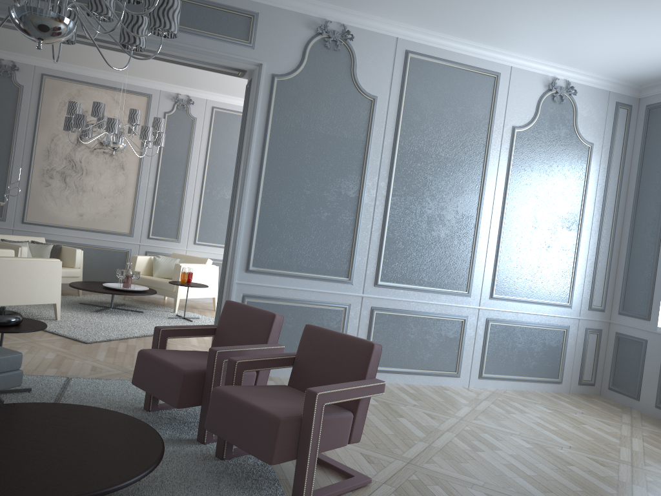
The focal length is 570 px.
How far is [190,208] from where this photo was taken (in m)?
7.54

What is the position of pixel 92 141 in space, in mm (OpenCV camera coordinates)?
(-2975, -1203, 7158)

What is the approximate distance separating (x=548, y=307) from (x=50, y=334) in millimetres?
4129

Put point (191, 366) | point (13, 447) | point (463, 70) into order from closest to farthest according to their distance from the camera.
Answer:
point (13, 447), point (191, 366), point (463, 70)

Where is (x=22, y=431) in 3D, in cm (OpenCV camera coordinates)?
(-109, 69, 203)

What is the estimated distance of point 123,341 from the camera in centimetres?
470

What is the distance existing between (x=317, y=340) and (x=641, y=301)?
3.35 m

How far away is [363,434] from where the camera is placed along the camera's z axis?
320cm

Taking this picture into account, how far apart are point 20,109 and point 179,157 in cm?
192

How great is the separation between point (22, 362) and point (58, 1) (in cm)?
251

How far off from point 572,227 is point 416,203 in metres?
1.49

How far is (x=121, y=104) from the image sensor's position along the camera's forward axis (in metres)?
7.24

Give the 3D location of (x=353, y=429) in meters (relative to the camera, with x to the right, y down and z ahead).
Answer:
(0.10, 0.84, 2.50)

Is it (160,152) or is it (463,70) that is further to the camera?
(160,152)

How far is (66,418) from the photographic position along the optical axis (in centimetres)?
221

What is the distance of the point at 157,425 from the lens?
2.90 m

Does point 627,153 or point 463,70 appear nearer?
point 463,70

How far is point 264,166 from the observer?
4.13 meters

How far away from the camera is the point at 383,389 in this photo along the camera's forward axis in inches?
100

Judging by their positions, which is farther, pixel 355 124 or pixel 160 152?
pixel 160 152

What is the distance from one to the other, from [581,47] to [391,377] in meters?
2.91

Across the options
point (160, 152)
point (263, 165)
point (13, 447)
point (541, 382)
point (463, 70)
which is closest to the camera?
point (13, 447)

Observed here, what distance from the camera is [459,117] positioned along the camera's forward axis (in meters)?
4.58
